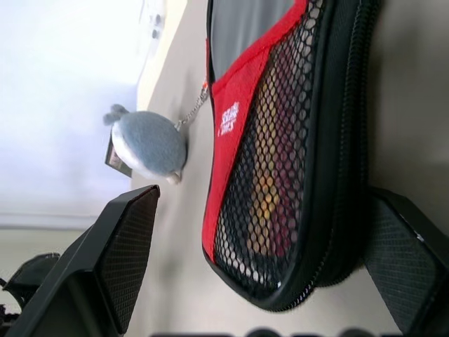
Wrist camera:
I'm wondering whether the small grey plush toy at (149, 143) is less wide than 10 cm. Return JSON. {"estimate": true}
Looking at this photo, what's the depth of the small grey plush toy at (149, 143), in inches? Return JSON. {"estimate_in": 10.8}
